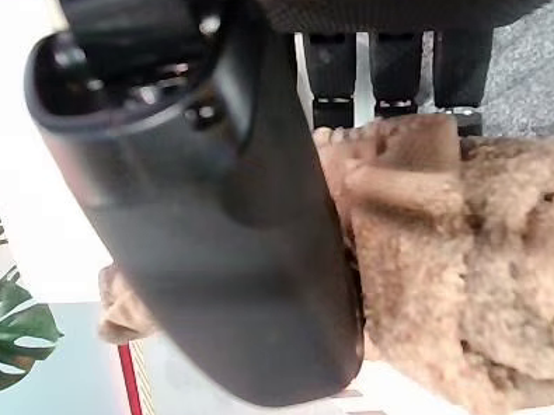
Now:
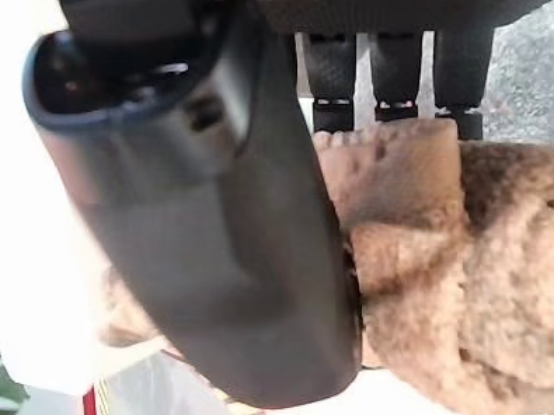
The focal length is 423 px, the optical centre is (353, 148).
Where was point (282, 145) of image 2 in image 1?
on the gripper
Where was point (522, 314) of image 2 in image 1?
moved
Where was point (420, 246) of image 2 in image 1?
moved
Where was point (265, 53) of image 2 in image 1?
on the gripper
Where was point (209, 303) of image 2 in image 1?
on the gripper
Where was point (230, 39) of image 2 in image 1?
on the gripper
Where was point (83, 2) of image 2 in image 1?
on the gripper
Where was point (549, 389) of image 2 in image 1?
moved
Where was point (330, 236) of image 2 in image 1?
on the gripper
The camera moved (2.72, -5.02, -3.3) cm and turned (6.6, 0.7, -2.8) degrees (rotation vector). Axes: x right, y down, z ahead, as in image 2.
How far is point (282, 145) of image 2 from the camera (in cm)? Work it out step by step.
Same point in image 1: it moves with the camera, so can't triangulate
Depth by eye: about 6.9 cm
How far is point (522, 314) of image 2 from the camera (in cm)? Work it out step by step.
Same point in image 1: it moved, so can't triangulate
Depth by eye: about 8.5 cm
